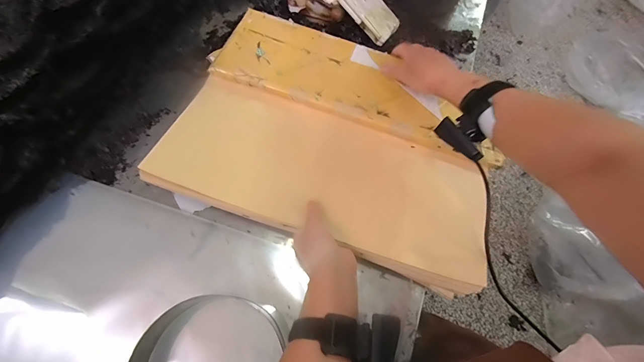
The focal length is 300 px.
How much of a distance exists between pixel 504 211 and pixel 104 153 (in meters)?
1.33

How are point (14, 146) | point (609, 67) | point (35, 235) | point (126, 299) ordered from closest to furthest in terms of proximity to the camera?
point (14, 146) < point (35, 235) < point (126, 299) < point (609, 67)

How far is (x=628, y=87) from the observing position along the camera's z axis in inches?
57.29

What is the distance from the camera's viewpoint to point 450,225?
431 millimetres

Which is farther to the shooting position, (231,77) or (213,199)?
(231,77)

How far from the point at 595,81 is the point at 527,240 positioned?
3.120 feet

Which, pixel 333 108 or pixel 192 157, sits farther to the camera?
pixel 333 108

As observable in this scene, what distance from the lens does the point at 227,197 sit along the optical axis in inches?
16.69

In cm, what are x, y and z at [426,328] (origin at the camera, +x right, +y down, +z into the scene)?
(15.2, 21.5, 43.8)

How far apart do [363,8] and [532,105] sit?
0.36m

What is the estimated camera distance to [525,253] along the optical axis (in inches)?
45.37

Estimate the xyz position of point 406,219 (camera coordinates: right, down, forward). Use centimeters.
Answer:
(12.1, 5.6, 43.2)

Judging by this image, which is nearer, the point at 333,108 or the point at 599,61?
the point at 333,108

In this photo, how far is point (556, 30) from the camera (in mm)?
1672

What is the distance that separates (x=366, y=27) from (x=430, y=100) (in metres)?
0.19

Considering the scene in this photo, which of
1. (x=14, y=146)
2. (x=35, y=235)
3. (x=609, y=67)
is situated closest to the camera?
(x=14, y=146)

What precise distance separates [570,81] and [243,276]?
5.962 ft

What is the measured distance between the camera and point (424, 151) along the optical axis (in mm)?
486

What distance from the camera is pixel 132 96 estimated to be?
1.678ft

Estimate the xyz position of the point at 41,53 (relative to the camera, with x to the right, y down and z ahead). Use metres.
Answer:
(-0.367, -0.167, 0.395)

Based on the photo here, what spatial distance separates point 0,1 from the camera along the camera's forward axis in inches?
15.05

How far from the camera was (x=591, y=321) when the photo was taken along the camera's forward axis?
1052mm

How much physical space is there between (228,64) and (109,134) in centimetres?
22.6
